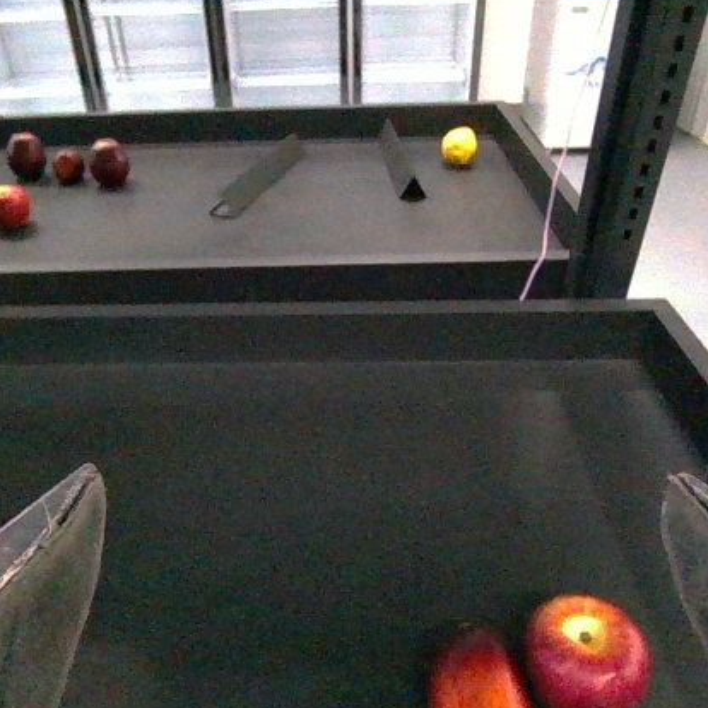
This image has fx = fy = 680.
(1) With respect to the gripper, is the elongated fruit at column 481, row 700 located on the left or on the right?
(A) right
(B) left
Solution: A
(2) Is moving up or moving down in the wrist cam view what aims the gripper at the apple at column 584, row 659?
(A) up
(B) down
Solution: B
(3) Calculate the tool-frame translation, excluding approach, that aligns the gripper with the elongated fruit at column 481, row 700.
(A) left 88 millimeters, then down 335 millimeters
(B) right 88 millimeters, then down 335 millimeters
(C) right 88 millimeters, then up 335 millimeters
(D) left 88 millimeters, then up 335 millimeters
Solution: B
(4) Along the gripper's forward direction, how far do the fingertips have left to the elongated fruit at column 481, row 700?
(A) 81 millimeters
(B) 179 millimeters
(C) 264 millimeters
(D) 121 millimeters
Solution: B
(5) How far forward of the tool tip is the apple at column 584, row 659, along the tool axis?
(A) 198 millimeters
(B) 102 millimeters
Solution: A
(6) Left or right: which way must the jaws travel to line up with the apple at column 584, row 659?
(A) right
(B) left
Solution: A
